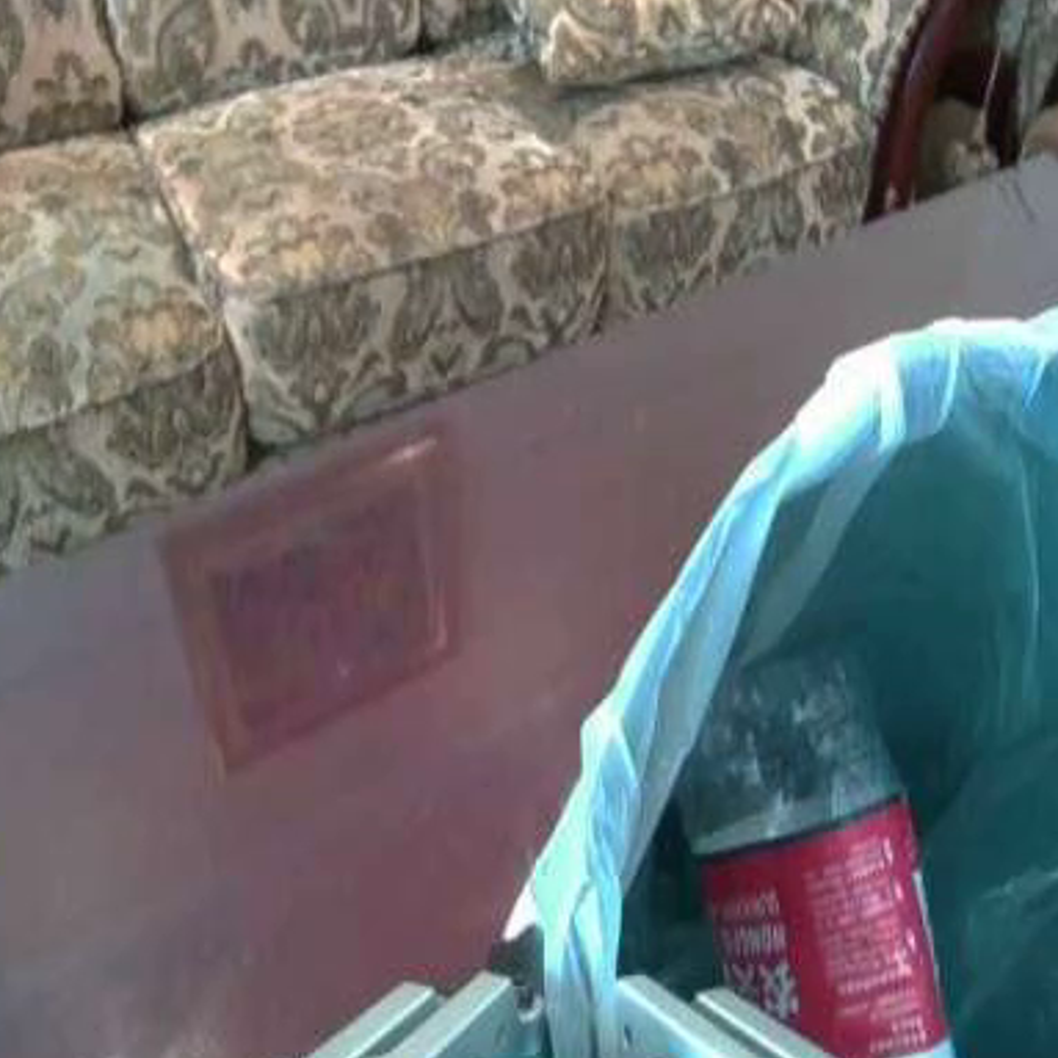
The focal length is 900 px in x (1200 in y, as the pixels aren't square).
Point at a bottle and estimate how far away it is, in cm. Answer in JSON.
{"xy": [824, 915], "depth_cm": 25.1}
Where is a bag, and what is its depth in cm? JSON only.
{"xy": [907, 490], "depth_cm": 25.8}
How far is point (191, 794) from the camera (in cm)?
58.6
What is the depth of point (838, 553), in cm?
26.2
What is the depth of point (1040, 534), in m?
0.259
